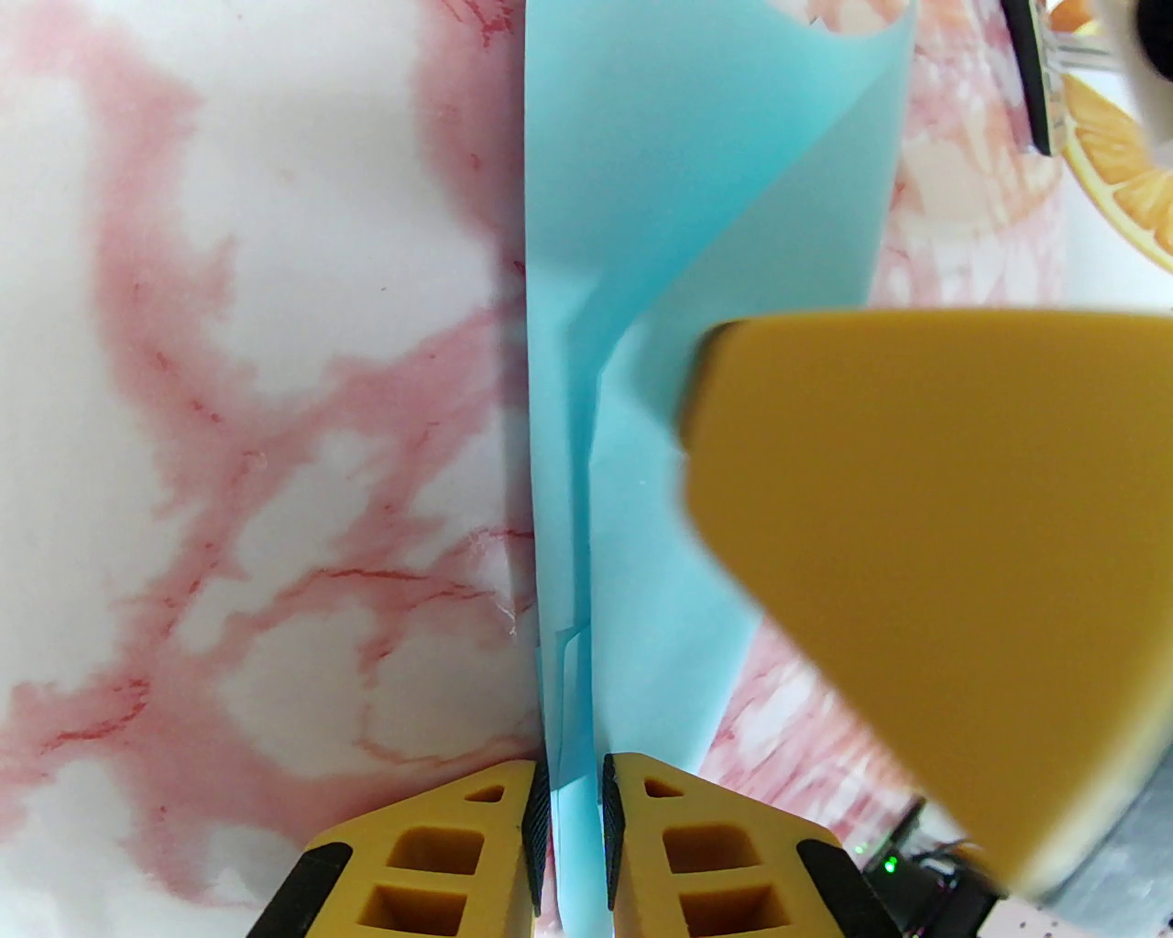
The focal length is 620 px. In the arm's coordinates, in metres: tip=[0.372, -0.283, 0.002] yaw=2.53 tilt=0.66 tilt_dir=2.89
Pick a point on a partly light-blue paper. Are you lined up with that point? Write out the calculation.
Partly light-blue paper: pixel (710, 147)
Where the gripper would land if lowered straight down: (535, 758)
Error right in the image ≈ 0.029 m
Error up in the image ≈ 0.094 m
Image right, in the arm's axes = (cos(yaw), sin(yaw)) = (cos(2.53), sin(2.53)) = (-0.819, 0.574)
Image up, in the arm's axes = (-sin(yaw), cos(yaw)) = (-0.574, -0.819)
Move = error right · image right + error up · image up = 0.029 · (-0.819, 0.574) + 0.094 · (-0.574, -0.819) = (-0.078, -0.060) m
Target = tip + move = (0.372, -0.283) + (-0.078, -0.060) = (0.294, -0.343) m
Distance to move = √((-0.078)² + (-0.060)²) = 0.098 m
Lined up (within 0.02 m)? 0.098 ≥ 0.02, so no
